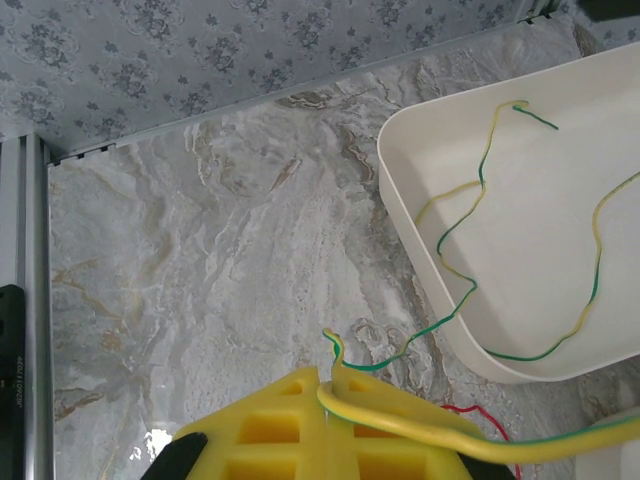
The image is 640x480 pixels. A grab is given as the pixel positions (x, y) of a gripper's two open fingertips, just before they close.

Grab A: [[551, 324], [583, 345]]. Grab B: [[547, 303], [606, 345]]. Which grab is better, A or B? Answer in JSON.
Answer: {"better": "B", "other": "blocked"}

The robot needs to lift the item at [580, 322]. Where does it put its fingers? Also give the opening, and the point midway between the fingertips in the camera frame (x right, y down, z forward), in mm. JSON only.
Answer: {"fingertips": [[561, 320], [583, 337]], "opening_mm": 20, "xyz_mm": [214, 75, 330]}

